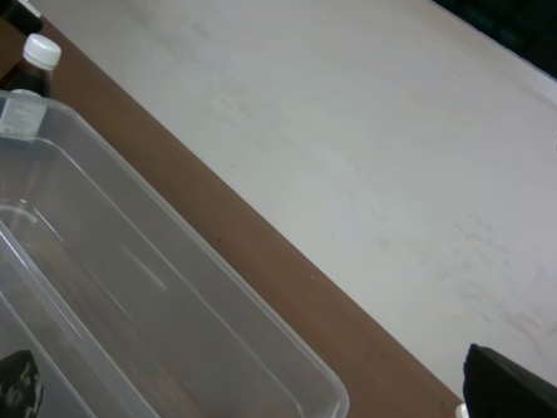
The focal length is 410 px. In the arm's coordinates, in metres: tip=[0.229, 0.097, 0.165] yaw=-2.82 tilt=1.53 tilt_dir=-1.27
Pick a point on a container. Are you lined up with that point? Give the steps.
Container: pixel (69, 274)
Where the gripper would land, going straight down: below the picture
Error right in the picture ≈ -0.055 m
Error up in the picture ≈ 0.207 m
Picture right, in the arm's axes = (cos(yaw), sin(yaw)) = (cos(-2.82), sin(-2.82)) = (-0.949, -0.316)
Picture up, in the arm's axes = (-sin(yaw), cos(yaw)) = (0.316, -0.949)
Move = error right × picture right + error up × picture up = -0.055 × (-0.949, -0.316) + 0.207 × (0.316, -0.949) = (0.118, -0.179) m
Target = tip + move = (0.229, 0.097) + (0.118, -0.179) = (0.347, -0.082) m
Distance to move = √(0.118² + (-0.179)²) = 0.214 m
Lined up (within 0.02 m)? 0.214 ≥ 0.02, so no
